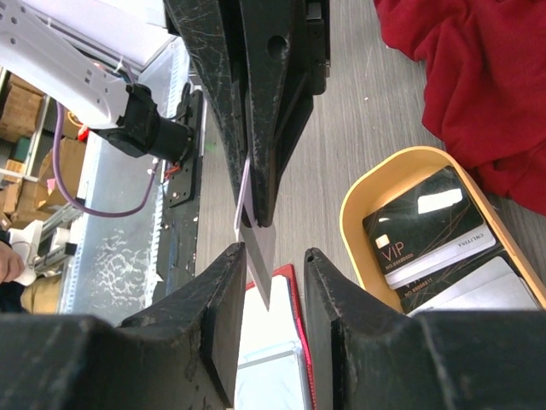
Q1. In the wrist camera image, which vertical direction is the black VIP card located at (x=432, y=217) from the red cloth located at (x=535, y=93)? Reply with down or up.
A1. down

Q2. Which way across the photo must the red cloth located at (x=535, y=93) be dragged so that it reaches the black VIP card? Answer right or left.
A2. left

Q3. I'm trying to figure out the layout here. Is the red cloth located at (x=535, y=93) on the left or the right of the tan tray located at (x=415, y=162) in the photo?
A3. right

